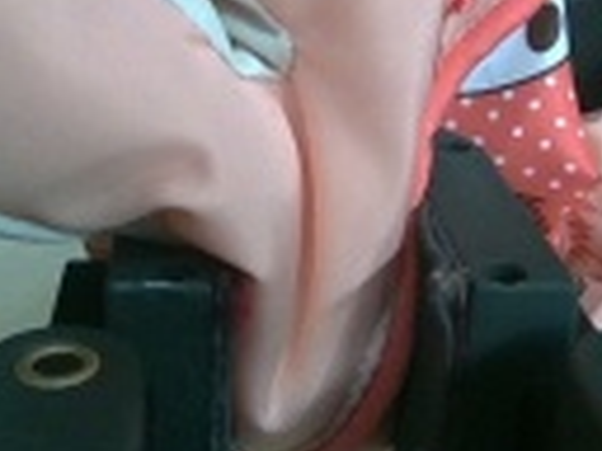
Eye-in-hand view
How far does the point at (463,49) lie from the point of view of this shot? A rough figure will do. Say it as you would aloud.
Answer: ninety-three millimetres
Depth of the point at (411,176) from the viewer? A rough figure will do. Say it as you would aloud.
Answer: eighty-eight millimetres
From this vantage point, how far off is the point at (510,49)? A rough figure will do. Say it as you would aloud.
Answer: ninety-five millimetres
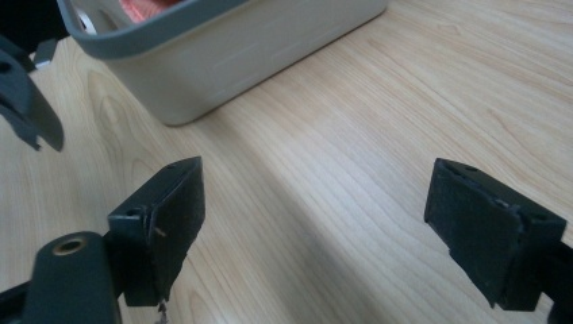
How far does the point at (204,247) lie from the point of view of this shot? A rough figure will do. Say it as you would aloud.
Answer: one hundred eighty millimetres
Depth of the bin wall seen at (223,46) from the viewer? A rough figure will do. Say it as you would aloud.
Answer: two hundred four millimetres
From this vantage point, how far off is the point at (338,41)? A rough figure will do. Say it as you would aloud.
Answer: two hundred sixty-eight millimetres
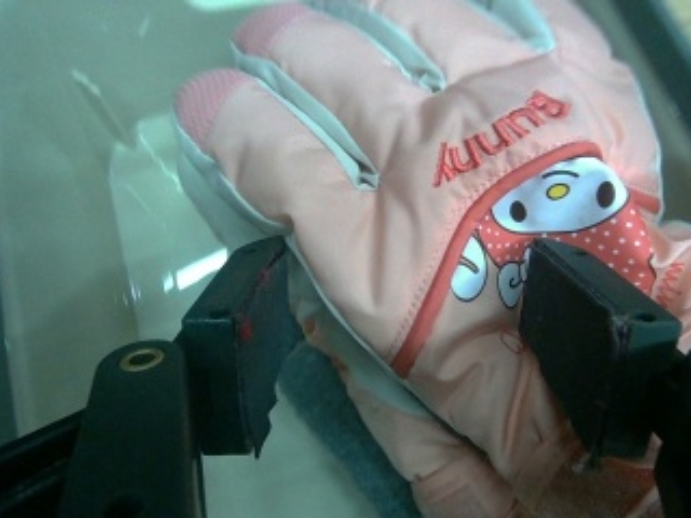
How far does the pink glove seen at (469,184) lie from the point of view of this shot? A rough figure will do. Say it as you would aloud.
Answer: ninety-three millimetres
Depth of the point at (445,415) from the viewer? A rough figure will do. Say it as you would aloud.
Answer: ninety-two millimetres
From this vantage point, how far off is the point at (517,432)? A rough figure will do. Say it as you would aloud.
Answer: eighty-five millimetres
